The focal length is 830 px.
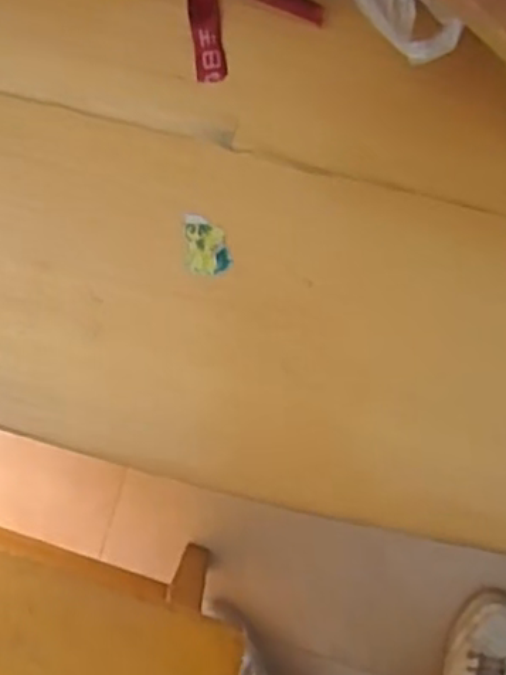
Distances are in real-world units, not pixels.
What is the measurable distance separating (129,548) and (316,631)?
0.965 feet

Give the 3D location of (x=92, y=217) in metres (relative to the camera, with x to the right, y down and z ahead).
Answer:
(-0.098, -0.073, 0.496)

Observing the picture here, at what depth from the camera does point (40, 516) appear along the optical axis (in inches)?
47.12

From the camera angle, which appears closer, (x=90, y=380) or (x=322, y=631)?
(x=90, y=380)

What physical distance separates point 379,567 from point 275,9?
0.940 m

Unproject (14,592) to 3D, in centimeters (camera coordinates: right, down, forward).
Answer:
(-24.3, 25.7, 84.9)

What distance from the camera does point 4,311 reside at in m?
0.496

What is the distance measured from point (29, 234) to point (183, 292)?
10.2 centimetres

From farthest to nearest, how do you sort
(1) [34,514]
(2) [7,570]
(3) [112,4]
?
(1) [34,514] → (2) [7,570] → (3) [112,4]

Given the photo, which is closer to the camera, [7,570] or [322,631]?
[7,570]

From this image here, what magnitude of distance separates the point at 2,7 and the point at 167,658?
653mm

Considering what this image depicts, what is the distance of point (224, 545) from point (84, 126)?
2.820 ft

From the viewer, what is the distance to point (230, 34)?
1.609 ft

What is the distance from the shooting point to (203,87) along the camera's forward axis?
0.495 m

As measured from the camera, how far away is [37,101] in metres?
0.495

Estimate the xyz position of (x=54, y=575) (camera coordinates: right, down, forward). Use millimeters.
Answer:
(-205, 242, 857)

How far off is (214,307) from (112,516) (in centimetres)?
79.8

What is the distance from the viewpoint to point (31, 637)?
0.855 meters

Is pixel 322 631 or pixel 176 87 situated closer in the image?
pixel 176 87

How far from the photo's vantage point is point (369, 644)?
1.237 meters

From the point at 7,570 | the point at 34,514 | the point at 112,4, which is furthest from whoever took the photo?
the point at 34,514

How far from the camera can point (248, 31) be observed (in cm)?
48.9

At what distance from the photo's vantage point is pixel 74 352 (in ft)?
1.640
